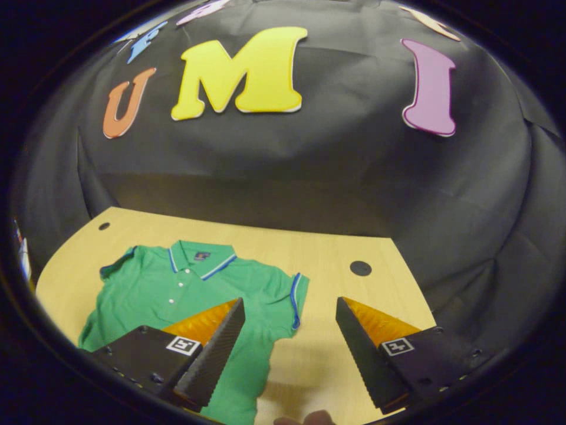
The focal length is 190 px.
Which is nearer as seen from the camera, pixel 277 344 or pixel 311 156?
pixel 277 344

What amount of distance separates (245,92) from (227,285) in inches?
18.27

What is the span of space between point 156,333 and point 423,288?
735 mm

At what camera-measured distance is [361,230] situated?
19.90 inches

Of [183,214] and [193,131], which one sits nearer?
[193,131]

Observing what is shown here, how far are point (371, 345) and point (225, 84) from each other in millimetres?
519

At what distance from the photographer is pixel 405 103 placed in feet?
0.90

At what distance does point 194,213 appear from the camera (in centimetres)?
54.5

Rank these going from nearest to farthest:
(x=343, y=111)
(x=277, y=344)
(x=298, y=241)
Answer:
(x=277, y=344) < (x=343, y=111) < (x=298, y=241)

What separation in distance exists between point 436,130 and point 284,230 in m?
0.51

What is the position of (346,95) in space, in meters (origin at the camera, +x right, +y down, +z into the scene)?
(0.126, -0.275, 0.301)

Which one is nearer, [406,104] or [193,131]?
[406,104]

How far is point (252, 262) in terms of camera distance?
409mm

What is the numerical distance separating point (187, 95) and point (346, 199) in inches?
20.15

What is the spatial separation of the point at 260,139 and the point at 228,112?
111 millimetres

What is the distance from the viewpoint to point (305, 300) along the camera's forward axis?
0.32m

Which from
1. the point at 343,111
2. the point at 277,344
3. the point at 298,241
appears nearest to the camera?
the point at 277,344

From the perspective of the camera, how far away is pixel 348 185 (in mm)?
419

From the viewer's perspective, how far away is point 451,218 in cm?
37.8

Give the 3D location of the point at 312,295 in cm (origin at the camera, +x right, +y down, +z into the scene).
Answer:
(5.6, 18.2, 33.0)

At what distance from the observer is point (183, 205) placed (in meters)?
0.53

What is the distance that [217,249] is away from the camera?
0.43 m

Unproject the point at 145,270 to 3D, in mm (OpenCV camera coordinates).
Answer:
(-320, 148, 331)
